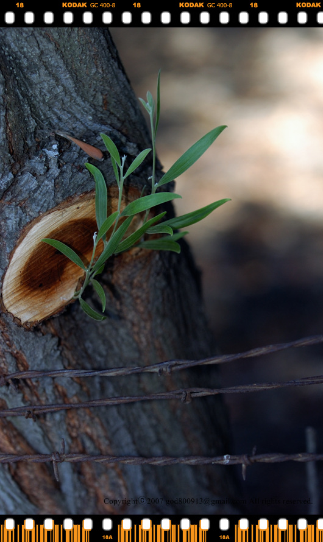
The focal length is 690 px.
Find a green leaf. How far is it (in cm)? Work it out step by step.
Position in the image: (191, 156)
Endpoints: (158, 186), (226, 126)
Apparent size = sqrt((226 - 158)^2 + (186 - 126)^2) = 91 px
Real size: about 6.2 cm
Distance from the camera = focal length * real size / apparent size = 690 * 6.2 / 91 = 47.0 cm
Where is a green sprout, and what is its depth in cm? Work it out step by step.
Position in the image: (136, 207)
Endpoints: (80, 304), (219, 126)
Apparent size = sqrt((219 - 80)^2 + (304 - 126)^2) = 226 px
Real size: about 15.7 cm
Distance from the camera = focal length * real size / apparent size = 690 * 15.7 / 226 = 47.9 cm
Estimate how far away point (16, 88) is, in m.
0.494
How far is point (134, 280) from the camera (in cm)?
57.2
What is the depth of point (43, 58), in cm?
50.7
